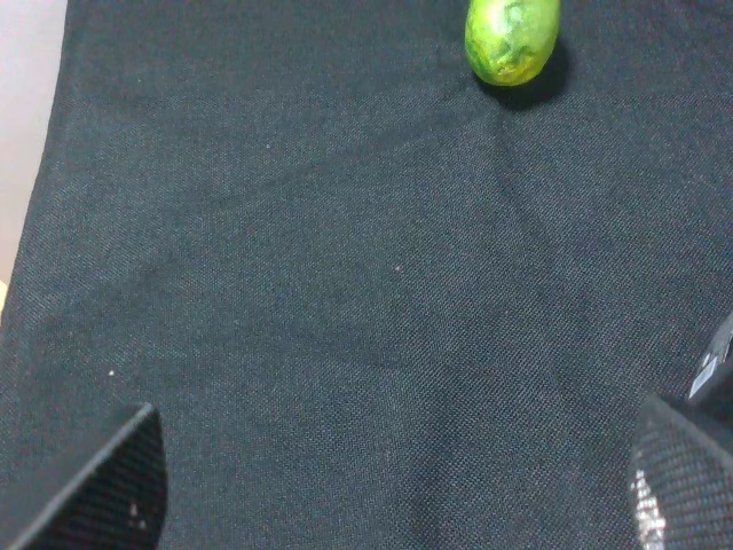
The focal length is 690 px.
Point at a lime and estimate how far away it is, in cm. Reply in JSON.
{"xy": [512, 39], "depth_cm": 44.3}
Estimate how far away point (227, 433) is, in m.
0.372
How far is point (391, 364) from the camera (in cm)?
38.7
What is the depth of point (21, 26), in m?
0.555
